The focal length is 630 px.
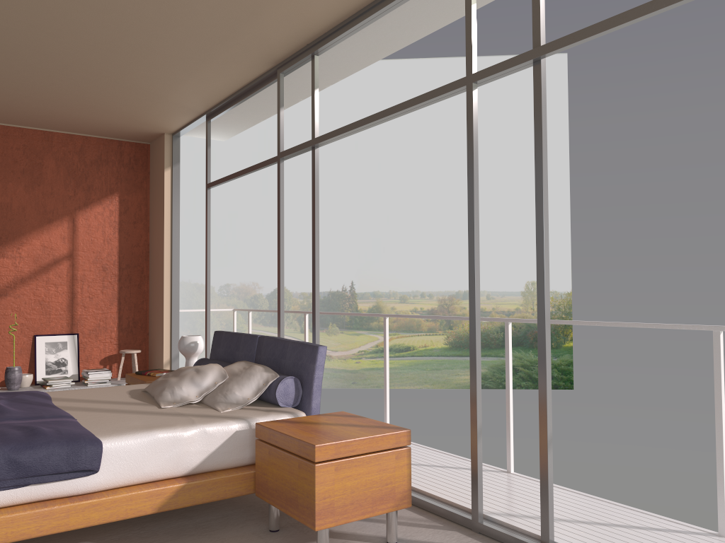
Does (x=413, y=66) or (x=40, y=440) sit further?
(x=413, y=66)

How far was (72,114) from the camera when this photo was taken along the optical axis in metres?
6.60

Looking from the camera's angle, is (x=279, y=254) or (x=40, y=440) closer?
(x=40, y=440)

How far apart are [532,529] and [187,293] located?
900 inches

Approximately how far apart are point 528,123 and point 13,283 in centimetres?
2053

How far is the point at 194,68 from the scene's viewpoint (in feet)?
17.3

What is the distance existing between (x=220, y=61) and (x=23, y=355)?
13.6ft

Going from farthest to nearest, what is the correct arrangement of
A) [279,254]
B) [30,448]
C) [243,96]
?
1. [243,96]
2. [279,254]
3. [30,448]

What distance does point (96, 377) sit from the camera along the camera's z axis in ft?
22.5

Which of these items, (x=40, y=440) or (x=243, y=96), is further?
(x=243, y=96)

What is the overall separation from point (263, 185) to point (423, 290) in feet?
24.4

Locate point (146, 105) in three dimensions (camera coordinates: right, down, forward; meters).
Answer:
(-2.16, -1.66, 6.29)

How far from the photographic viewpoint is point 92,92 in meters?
5.89

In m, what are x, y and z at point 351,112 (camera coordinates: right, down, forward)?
(-0.43, -6.20, 24.38)

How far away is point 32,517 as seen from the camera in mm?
2769

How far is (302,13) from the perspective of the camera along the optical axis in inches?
168

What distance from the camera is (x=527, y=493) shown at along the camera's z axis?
368cm

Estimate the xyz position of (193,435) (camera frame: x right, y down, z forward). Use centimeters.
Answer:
(-88, 85, 326)

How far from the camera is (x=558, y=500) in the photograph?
140 inches

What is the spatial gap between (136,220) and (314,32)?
13.5ft

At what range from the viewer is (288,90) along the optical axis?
5874 millimetres

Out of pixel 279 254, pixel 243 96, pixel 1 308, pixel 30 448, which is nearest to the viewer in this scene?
pixel 30 448

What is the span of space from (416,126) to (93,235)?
18.3 metres
